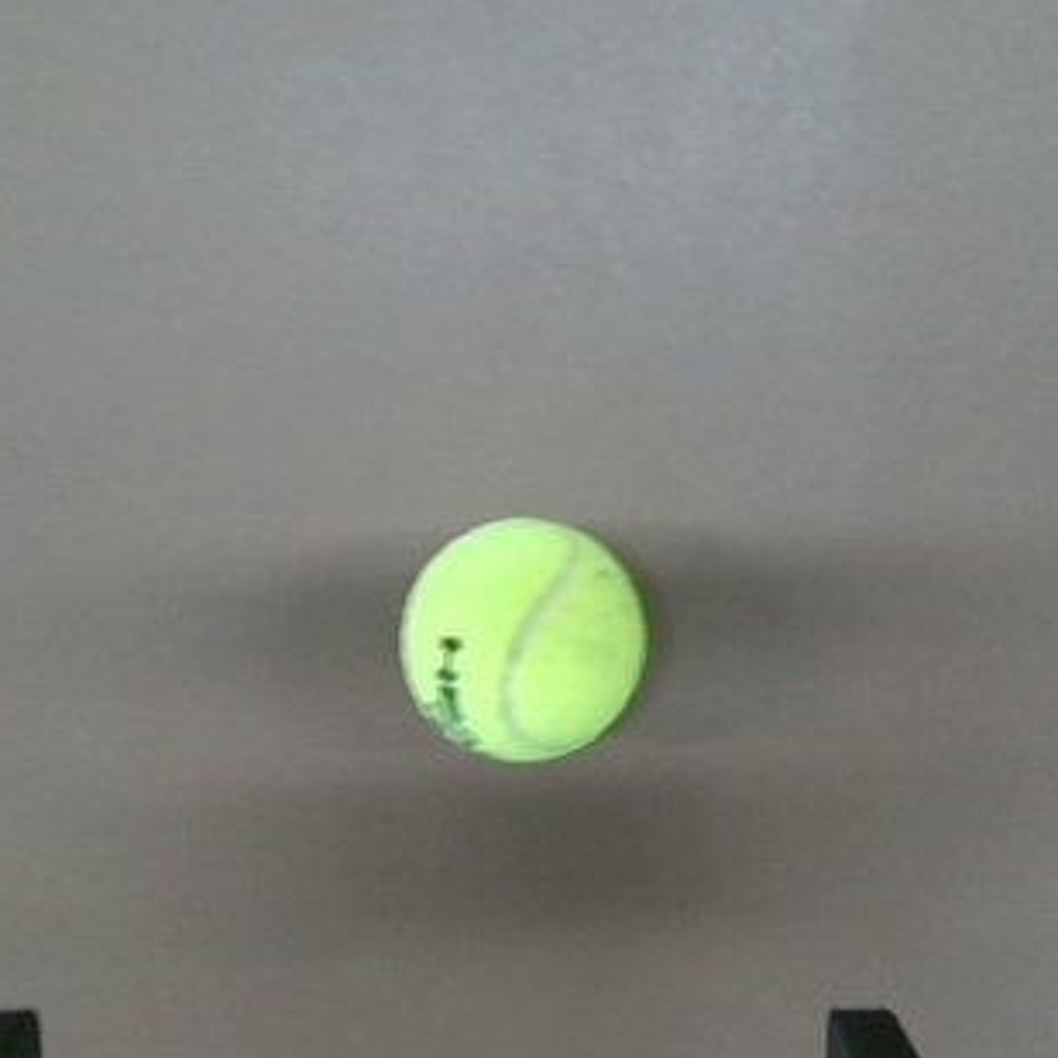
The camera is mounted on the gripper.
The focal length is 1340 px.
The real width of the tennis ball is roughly 64 millimeters.
